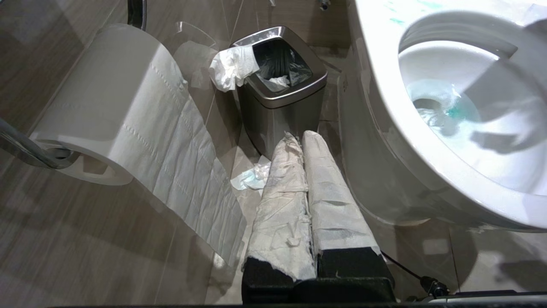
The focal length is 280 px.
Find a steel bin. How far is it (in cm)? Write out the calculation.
Position in the image: (279, 106)
Edges: (238, 98), (326, 81)
Apparent size = sqrt((326 - 238)^2 + (98 - 81)^2) = 90 px
Actual size: about 21.8 cm
Depth = focal length * actual size / apparent size = 280 * 21.8 / 90 = 67.8 cm
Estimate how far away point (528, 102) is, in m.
0.514
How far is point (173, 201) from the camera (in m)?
0.249
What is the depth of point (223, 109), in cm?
72.4
